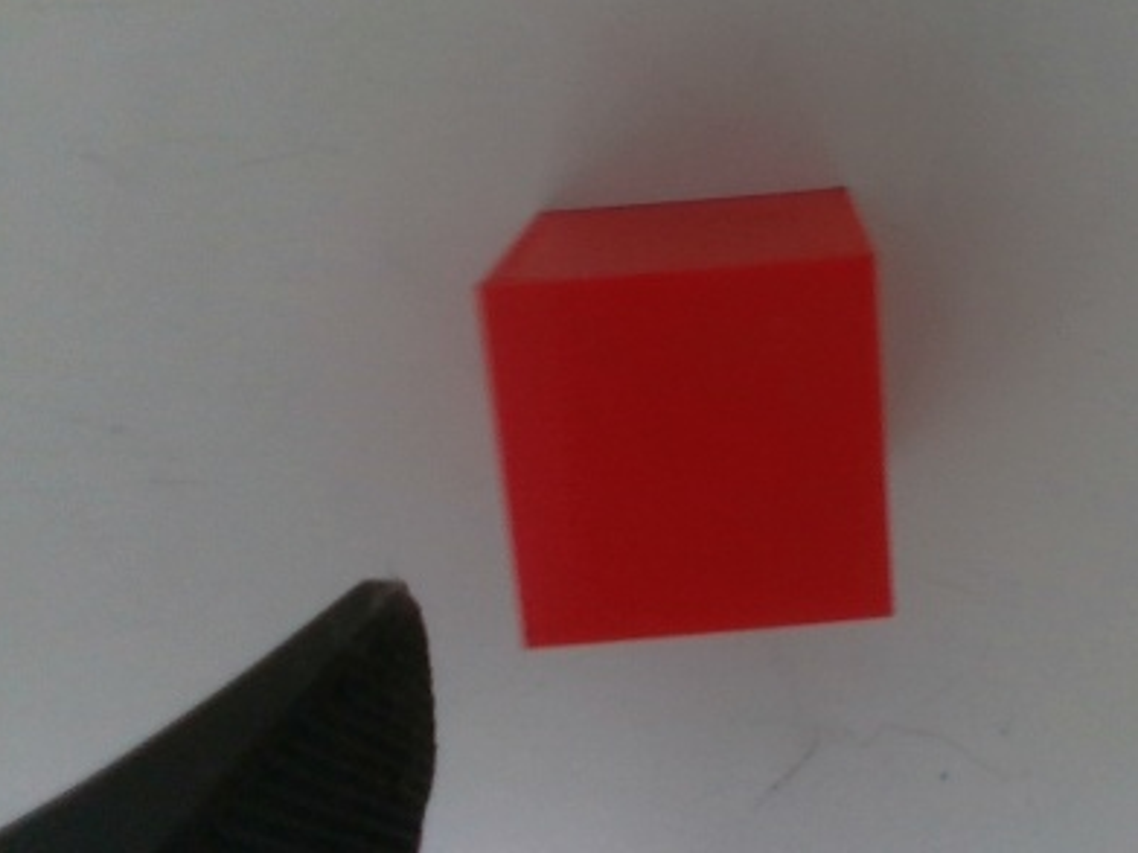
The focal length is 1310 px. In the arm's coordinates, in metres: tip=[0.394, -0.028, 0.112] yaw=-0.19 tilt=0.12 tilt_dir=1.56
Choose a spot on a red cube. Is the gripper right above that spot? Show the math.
Red cube: at (688, 420)
Going straight down, the gripper lands at: (816, 494)
Offset right in the picture: about -0.015 m
Offset up in the picture: about 0.009 m
Picture right, in the arm's axes = (cos(yaw), sin(yaw)) = (cos(-0.19), sin(-0.19)) = (0.982, -0.189)
Picture up, in the arm's axes = (-sin(yaw), cos(yaw)) = (0.189, 0.982)
Move = offset right * picture right + offset up * picture up = -0.015 * (0.982, -0.189) + 0.009 * (0.189, 0.982) = (-0.013, 0.012) m
Target = tip + move = (0.394, -0.028) + (-0.013, 0.012) = (0.381, -0.016) m
Length of the move = sqrt((-0.013)^2 + 0.012^2) = 0.018 m
Lined up (within 0.02 m)? 0.018 < 0.02, so yes
